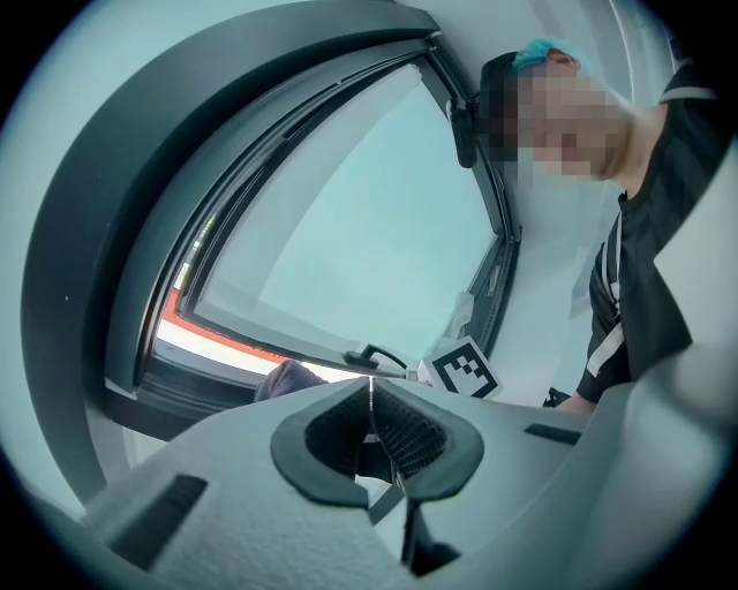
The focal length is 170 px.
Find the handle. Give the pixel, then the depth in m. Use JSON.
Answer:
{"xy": [368, 350], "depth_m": 0.475}

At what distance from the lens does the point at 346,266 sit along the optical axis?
0.37 meters

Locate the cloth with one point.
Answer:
(286, 377)

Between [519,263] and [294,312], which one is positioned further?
[519,263]

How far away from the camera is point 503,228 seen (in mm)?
643

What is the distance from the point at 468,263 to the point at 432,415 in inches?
28.75

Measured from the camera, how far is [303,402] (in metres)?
0.07

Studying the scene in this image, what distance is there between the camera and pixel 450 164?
43.5 cm

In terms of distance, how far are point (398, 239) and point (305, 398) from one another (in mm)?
411

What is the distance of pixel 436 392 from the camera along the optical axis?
81mm

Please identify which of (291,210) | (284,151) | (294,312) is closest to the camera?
(284,151)

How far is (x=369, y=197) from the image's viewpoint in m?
0.35

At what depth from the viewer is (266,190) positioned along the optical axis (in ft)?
0.77

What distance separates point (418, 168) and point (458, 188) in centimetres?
19.6

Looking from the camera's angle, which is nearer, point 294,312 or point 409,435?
point 409,435

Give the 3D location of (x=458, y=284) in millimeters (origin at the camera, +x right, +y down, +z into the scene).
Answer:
(359, -40, 658)

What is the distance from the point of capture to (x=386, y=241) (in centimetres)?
40.9

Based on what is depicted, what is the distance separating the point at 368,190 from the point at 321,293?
24.2cm

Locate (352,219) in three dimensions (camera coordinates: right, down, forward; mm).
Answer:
(-36, -155, 345)
